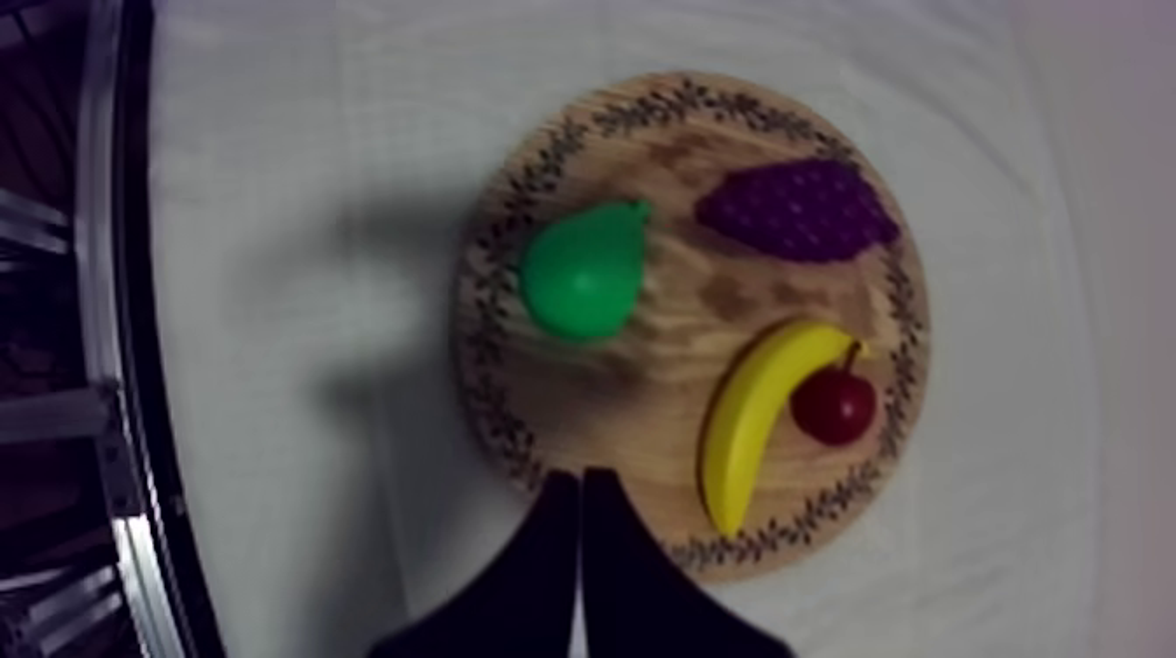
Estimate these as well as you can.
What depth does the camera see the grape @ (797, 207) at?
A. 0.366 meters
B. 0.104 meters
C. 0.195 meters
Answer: A. 0.366 meters
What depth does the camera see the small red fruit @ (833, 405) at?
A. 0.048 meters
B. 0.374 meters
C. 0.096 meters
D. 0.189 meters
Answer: B. 0.374 meters
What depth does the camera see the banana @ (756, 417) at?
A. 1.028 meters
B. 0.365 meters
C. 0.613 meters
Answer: B. 0.365 meters
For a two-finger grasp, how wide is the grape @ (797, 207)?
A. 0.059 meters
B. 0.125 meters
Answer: A. 0.059 meters
